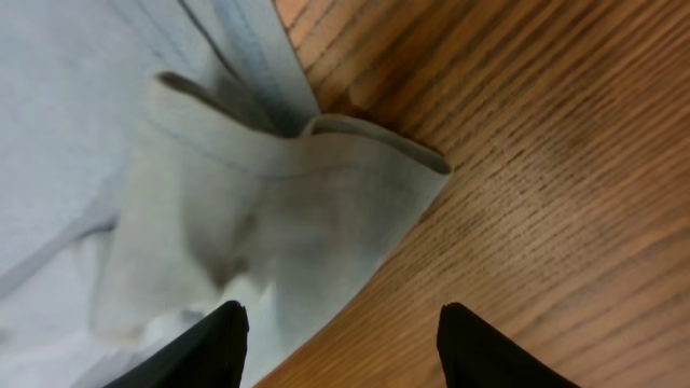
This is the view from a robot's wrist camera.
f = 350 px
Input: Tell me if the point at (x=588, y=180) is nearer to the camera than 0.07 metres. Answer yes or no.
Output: no
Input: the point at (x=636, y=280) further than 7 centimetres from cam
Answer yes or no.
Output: yes
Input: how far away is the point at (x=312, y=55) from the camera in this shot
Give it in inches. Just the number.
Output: 3.8
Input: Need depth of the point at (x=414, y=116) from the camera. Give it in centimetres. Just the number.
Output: 10.1
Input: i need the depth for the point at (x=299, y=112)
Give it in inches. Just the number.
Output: 4.1
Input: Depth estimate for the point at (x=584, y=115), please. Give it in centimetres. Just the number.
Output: 9.5
